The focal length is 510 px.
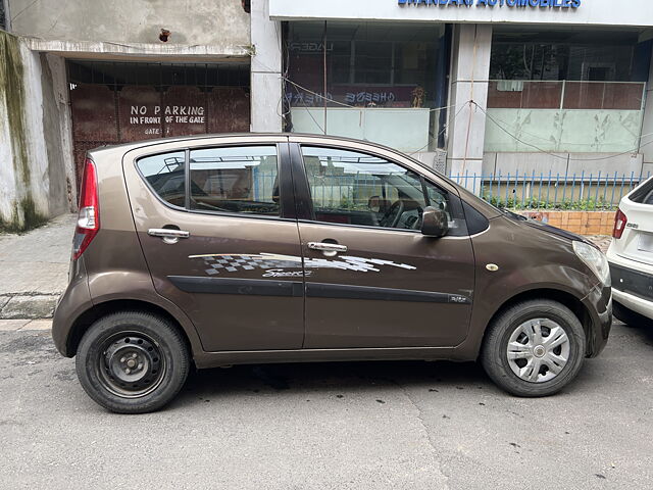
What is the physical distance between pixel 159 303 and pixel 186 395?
81 cm

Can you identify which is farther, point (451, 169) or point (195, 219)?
point (451, 169)

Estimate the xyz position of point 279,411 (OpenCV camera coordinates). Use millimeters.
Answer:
(-319, 1123, 3416)

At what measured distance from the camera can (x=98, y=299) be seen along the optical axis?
320cm

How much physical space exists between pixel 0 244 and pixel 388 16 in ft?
23.2

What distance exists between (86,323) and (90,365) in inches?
11.2

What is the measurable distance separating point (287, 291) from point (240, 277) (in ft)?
1.04

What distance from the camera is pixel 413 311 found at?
136 inches

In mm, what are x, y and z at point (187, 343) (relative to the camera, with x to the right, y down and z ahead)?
(-942, 666, 3432)

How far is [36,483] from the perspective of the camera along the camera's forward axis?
2.65 meters

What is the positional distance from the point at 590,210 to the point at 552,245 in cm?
624

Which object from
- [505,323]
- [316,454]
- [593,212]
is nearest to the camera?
[316,454]

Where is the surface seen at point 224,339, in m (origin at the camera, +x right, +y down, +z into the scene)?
(-0.67, 0.63, 3.37)

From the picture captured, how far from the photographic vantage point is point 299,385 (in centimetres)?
380

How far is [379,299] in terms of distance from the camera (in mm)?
3387

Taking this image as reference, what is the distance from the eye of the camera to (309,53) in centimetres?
959

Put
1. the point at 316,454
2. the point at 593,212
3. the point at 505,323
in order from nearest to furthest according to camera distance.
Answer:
the point at 316,454
the point at 505,323
the point at 593,212

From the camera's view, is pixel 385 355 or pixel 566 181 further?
pixel 566 181

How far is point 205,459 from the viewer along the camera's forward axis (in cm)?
287

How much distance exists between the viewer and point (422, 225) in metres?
3.35

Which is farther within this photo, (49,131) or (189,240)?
(49,131)

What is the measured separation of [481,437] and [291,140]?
2.27 m

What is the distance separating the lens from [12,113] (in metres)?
8.17
